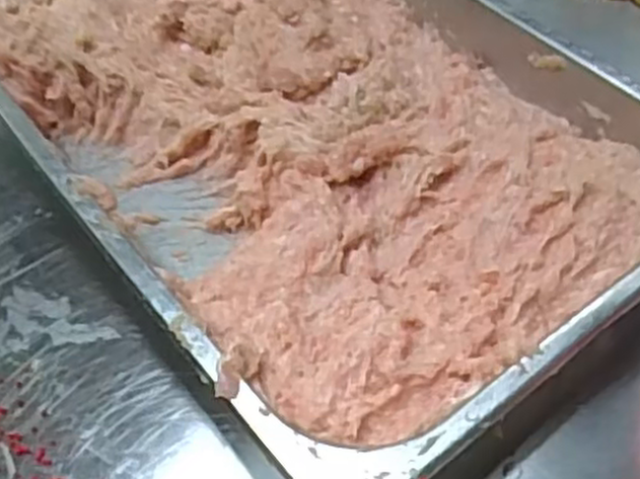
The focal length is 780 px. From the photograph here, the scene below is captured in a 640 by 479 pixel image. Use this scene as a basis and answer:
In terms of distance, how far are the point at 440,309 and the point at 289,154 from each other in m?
0.153

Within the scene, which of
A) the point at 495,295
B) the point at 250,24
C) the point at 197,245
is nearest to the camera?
the point at 495,295

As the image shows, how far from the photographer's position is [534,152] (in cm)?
49.0

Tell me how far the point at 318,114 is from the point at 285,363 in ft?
0.640

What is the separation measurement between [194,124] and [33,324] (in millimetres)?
170

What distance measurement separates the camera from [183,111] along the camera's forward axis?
55.5 cm

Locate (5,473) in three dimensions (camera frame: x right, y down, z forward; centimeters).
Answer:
(-16.2, 12.2, 41.2)

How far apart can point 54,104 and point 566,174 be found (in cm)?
35.0

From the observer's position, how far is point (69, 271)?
0.503 m

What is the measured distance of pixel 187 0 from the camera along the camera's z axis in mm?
577

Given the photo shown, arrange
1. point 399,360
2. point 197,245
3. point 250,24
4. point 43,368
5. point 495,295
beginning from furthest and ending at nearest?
1. point 250,24
2. point 197,245
3. point 43,368
4. point 495,295
5. point 399,360

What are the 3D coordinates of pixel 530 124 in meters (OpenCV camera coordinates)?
(0.138, -0.076, 0.503)

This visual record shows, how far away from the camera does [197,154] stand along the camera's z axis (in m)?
0.547

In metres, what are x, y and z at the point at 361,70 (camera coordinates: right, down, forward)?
(0.029, -0.114, 0.533)

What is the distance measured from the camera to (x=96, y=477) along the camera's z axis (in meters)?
0.406

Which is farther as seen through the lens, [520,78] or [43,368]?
[520,78]

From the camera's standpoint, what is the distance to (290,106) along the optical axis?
0.523 metres

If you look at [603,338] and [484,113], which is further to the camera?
[484,113]

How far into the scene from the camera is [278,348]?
0.392 metres

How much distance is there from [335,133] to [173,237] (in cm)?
12.3

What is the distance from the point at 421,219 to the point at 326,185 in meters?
0.064

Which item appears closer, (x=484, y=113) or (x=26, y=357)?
(x=26, y=357)

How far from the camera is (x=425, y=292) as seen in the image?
16.78 inches
